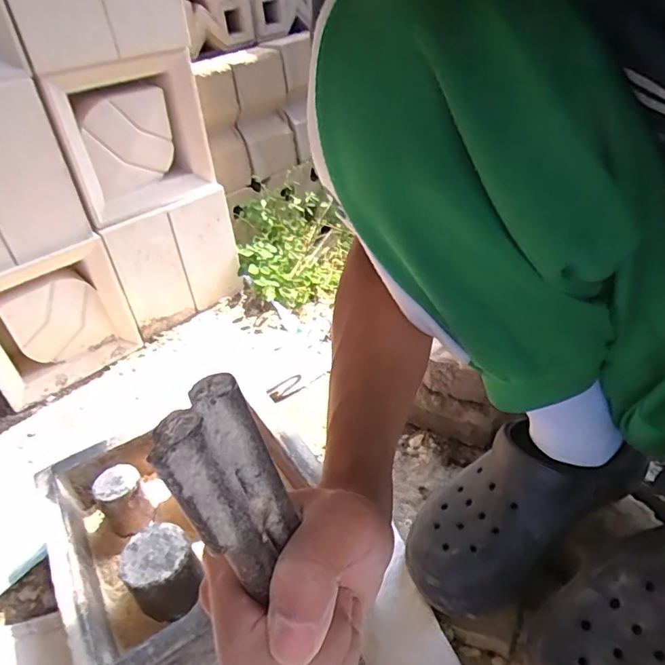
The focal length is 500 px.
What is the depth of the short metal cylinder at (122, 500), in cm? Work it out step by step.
Opposite edges: (106, 469), (142, 530)
Physical size ≈ 7.1 cm
Size in the image = √((142 − 106)² + (530 − 469)²) = 71 px
Depth = focal length × physical size ÷ size in the image = 500 × 7.1 ÷ 71 = 50.0 cm
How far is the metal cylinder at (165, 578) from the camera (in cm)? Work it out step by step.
Opposite edges: (137, 533), (188, 612)
Physical size ≈ 8.3 cm
Size in the image = √((188 − 137)² + (612 − 533)²) = 94 px
Depth = focal length × physical size ÷ size in the image = 500 × 8.3 ÷ 94 = 44.1 cm
